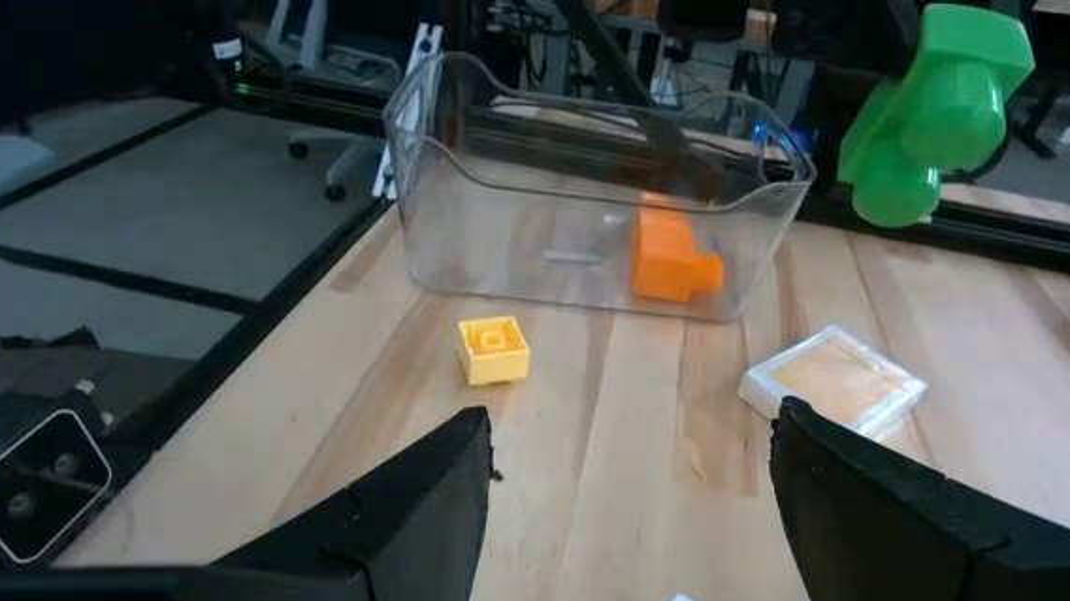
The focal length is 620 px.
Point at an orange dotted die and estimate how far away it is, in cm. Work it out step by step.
Location: (675, 272)
Endpoints: (632, 255), (716, 255)
Size in pixels = 716 − 632 = 84 px
Real size ≈ 5.2 cm
Depth = focal length × real size ÷ size in pixels = 620 × 5.2 ÷ 84 = 38.4 cm
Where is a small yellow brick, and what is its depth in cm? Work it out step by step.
Location: (492, 347)
Endpoints: (460, 354), (526, 345)
Size in pixels = √((526 − 460)² + (354 − 345)²) = 67 px
Real size ≈ 3.5 cm
Depth = focal length × real size ÷ size in pixels = 620 × 3.5 ÷ 67 = 32.4 cm
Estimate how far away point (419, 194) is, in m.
0.350
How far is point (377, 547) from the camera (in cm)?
6.1
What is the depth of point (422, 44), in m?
0.505
